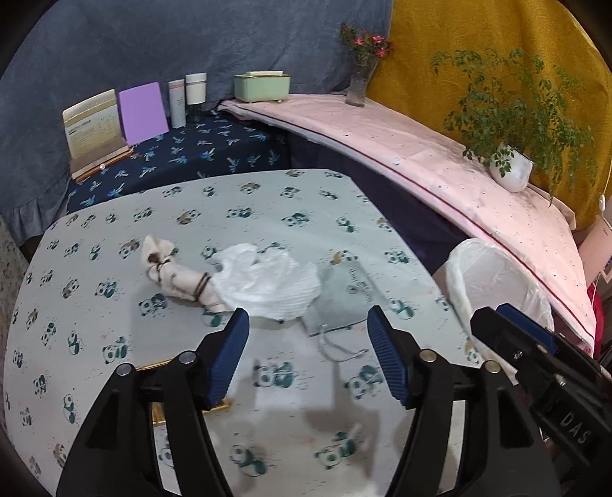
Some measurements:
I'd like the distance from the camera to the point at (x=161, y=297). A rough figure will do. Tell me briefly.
Roughly 22 cm from the viewpoint.

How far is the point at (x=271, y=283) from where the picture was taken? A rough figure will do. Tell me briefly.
Close to 19 cm.

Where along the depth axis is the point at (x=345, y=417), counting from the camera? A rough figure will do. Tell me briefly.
16 cm.

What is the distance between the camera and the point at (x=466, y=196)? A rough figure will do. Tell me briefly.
Looks like 39 cm.

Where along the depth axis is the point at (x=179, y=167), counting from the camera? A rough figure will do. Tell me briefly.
The point at (x=179, y=167) sits about 49 cm away.

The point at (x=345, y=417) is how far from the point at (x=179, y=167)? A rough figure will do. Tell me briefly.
I get 59 cm.

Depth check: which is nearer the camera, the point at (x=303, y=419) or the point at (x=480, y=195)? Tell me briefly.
It's the point at (x=303, y=419).

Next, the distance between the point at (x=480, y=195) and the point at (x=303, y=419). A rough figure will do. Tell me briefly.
Around 57 cm, point to point.

